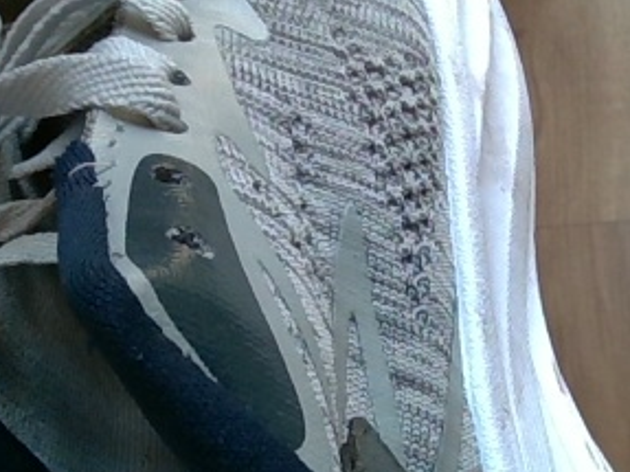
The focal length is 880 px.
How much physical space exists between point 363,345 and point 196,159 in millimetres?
37

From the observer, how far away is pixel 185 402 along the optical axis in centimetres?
7.8

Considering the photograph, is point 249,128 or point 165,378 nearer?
point 165,378

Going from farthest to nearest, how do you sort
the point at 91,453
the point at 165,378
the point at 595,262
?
the point at 595,262
the point at 91,453
the point at 165,378

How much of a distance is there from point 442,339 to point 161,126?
0.053 meters

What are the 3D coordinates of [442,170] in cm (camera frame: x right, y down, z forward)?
(2.1, -1.1, 14.5)

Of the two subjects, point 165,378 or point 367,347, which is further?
point 367,347

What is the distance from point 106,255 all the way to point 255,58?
6.0 centimetres

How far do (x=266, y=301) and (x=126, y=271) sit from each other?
19 mm

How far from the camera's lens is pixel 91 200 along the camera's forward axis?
9.6 cm

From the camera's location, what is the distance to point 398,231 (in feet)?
0.445

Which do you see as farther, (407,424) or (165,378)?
(407,424)

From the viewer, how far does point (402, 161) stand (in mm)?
142

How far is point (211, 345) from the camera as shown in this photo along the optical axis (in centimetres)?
8.8

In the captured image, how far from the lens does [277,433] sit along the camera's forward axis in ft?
0.280

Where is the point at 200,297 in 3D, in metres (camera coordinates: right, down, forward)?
(-0.012, 0.006, 0.090)

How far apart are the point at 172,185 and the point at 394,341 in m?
0.043

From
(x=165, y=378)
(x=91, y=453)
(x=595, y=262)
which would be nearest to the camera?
(x=165, y=378)

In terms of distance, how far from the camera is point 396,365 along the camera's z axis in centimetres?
12.6

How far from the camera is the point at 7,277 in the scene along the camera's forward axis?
0.114 m

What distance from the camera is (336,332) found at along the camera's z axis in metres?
0.120

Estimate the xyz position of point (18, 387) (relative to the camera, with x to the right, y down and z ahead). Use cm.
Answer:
(-4.0, 2.1, 11.6)

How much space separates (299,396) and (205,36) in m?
0.067
